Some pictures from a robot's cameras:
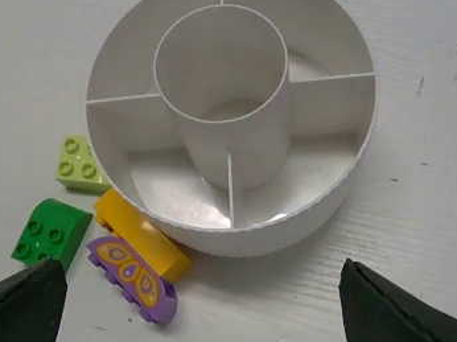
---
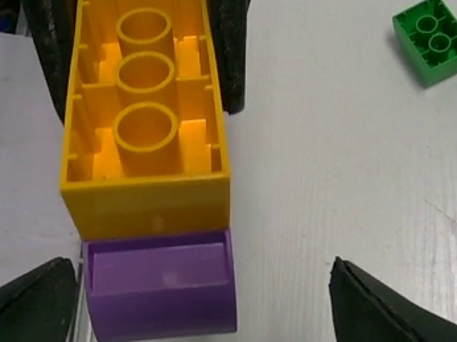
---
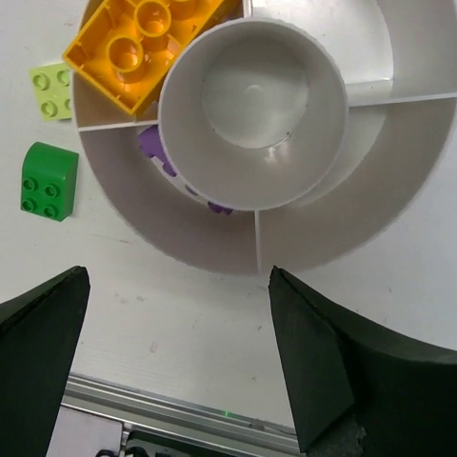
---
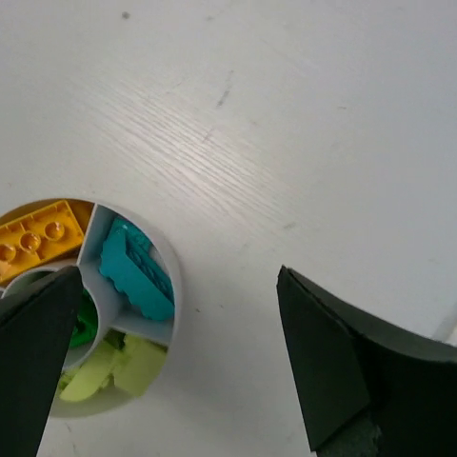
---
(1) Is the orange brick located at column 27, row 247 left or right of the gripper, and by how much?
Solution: 9.9 cm to the left
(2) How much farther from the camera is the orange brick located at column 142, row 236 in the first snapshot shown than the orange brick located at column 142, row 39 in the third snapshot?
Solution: 17.5 cm
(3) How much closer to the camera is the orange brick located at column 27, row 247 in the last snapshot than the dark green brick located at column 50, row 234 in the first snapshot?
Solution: 9.4 cm
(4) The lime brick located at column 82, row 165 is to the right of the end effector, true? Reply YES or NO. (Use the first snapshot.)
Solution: NO
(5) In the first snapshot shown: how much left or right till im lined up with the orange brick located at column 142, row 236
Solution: 4.3 cm to the left
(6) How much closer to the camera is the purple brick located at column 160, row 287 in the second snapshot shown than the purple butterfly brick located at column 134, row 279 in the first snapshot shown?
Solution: 19.5 cm
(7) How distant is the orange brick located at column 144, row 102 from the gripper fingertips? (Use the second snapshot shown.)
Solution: About 5.7 cm
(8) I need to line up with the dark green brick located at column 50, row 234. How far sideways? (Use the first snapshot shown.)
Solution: 10.5 cm to the left
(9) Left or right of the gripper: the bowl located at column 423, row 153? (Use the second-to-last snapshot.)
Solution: Right
